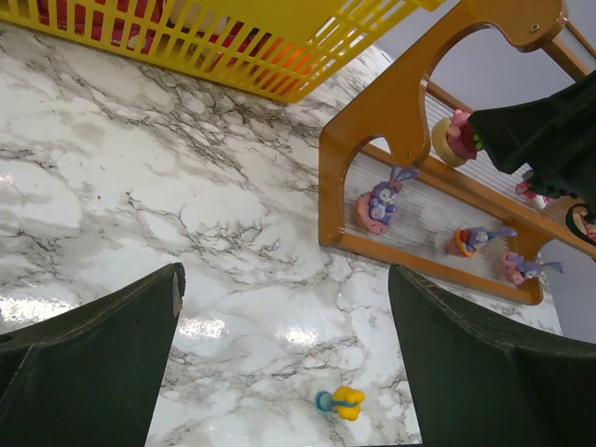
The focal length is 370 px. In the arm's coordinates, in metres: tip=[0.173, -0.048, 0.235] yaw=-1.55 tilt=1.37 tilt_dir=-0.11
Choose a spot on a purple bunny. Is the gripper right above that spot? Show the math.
Purple bunny: at (382, 204)
Spot straight below the gripper: (150, 343)
Offset right in the picture: about 0.251 m
Offset up in the picture: about 0.195 m
Picture right, in the arm's axes = (cos(yaw), sin(yaw)) = (cos(-1.55), sin(-1.55)) = (0.021, -1.000)
Picture up, in the arm's axes = (-sin(yaw), cos(yaw)) = (1.000, 0.021)
Move = offset right * picture right + offset up * picture up = 0.251 * (0.021, -1.000) + 0.195 * (1.000, 0.021) = (0.200, -0.247) m
Goal = tip + move = (0.173, -0.048) + (0.200, -0.247) = (0.373, -0.295) m
Distance to move = sqrt(0.200^2 + (-0.247)^2) = 0.318 m
Lined up (within 0.02 m)? 0.318 >= 0.02, so no
